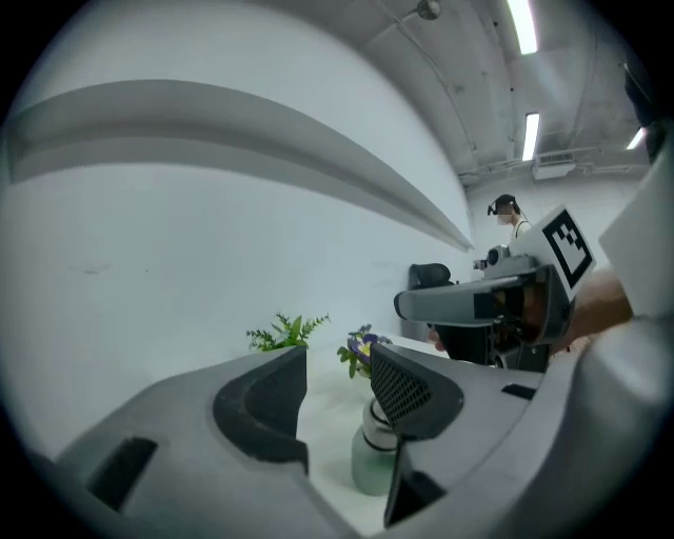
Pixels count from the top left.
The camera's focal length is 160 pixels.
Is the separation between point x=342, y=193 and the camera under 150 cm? yep
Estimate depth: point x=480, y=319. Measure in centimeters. 7.9 cm
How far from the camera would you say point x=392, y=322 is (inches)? 32.6 in
